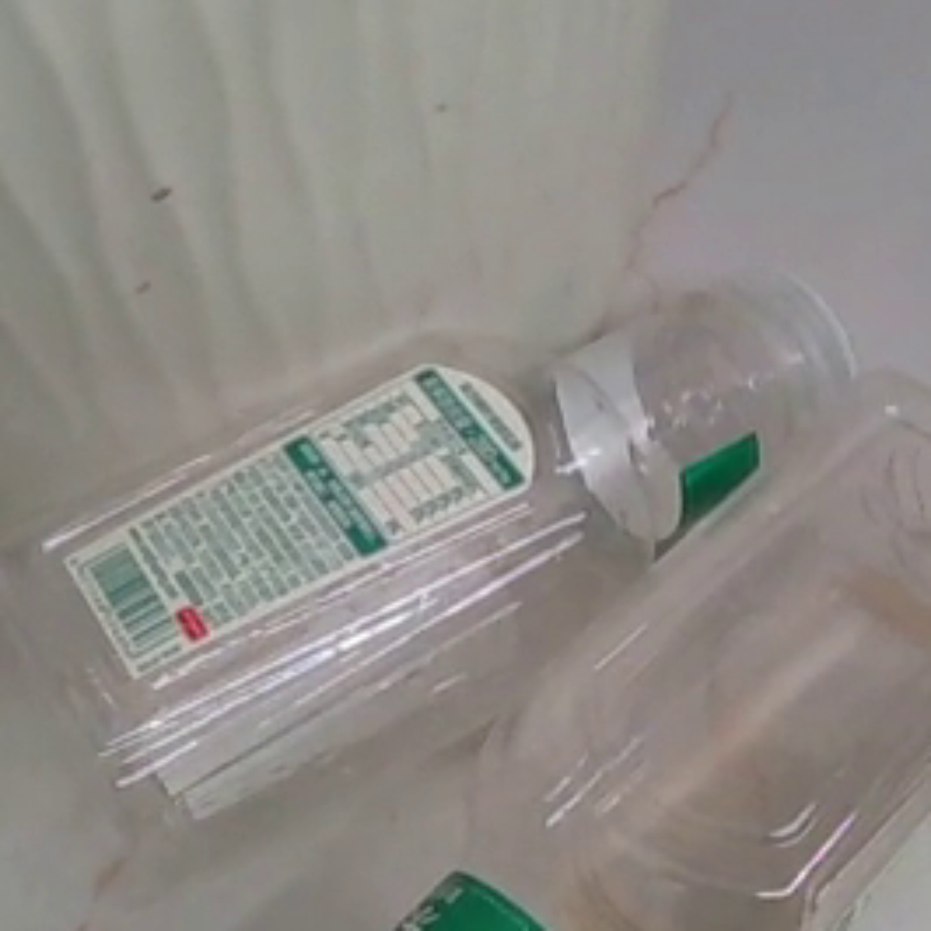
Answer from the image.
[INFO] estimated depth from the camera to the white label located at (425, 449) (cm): 22.7
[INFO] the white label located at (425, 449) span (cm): 7.6
